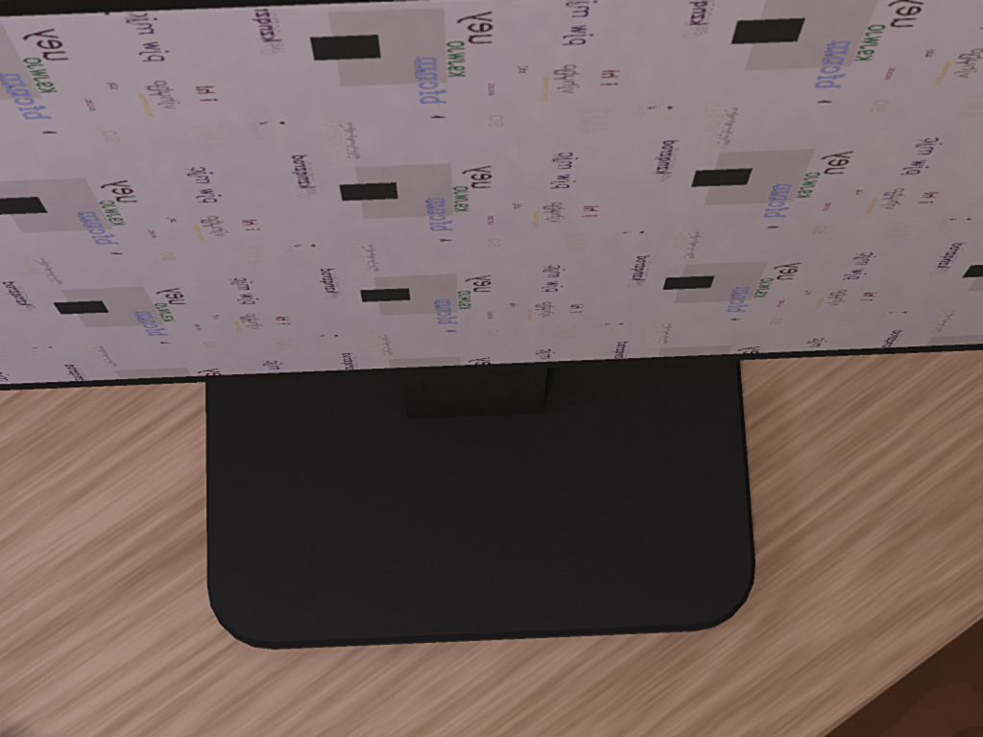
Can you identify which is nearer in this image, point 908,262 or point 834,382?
point 908,262

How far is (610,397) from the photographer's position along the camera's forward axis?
851mm

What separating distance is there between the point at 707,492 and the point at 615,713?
9.6 centimetres

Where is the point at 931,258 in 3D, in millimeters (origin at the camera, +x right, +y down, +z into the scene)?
(134, -34, 635)

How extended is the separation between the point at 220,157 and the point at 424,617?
0.339 m

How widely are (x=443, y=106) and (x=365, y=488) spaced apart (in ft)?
1.181

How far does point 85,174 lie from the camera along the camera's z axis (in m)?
0.534

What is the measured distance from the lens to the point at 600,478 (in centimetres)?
84.2

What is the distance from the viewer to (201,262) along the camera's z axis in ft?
1.994

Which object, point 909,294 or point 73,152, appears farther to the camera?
point 909,294

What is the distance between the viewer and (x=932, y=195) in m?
0.578

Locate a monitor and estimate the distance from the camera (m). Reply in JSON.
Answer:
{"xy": [480, 255], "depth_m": 0.613}

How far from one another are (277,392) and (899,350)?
258 mm

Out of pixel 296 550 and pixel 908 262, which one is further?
pixel 296 550

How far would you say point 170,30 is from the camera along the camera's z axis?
1.482 feet

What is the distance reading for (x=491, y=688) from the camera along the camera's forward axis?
830 millimetres

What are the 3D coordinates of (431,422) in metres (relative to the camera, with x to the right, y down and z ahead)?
(-0.024, 0.022, 0.848)

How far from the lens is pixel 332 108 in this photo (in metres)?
0.499
